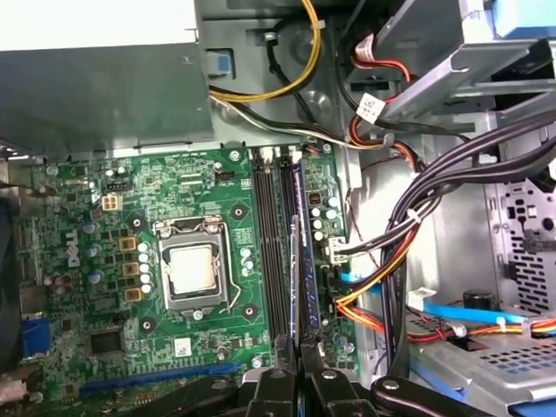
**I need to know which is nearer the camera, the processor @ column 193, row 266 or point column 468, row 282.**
the processor @ column 193, row 266

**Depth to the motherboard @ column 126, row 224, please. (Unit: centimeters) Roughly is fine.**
roughly 26 cm

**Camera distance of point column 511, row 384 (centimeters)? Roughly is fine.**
roughly 16 cm

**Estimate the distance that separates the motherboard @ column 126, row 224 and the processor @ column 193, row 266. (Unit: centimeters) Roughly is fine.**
roughly 6 cm

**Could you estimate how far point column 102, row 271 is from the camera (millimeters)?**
roughly 252 mm

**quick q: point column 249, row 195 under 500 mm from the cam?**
yes

